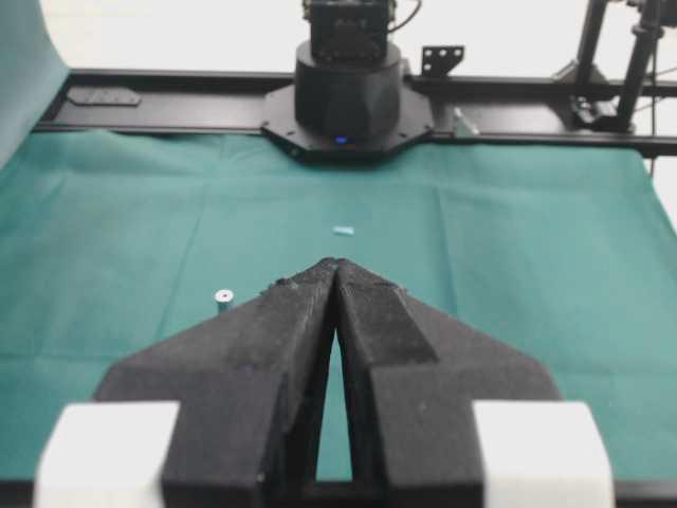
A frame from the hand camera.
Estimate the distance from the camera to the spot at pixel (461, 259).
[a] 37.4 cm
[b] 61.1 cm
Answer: [b] 61.1 cm
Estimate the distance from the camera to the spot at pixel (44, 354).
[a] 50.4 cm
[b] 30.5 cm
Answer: [a] 50.4 cm
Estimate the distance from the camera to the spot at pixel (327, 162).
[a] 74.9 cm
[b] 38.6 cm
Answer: [a] 74.9 cm
